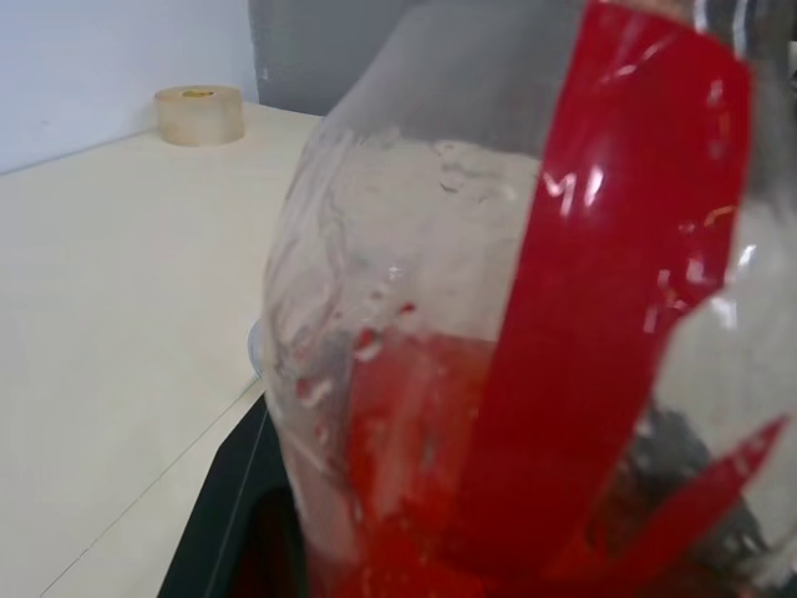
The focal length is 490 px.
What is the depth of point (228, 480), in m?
0.07
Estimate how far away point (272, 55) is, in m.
0.77
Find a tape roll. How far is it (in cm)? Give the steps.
Position in the image: (198, 115)
Opposite edges: (154, 117), (243, 114)
Size in pixels = √((243 − 154)² + (117 − 114)²) = 89 px
Real size ≈ 10.5 cm
Distance = focal length × real size ÷ size in pixels = 490 × 10.5 ÷ 89 = 57.8 cm
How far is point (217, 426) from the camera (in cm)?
23.6
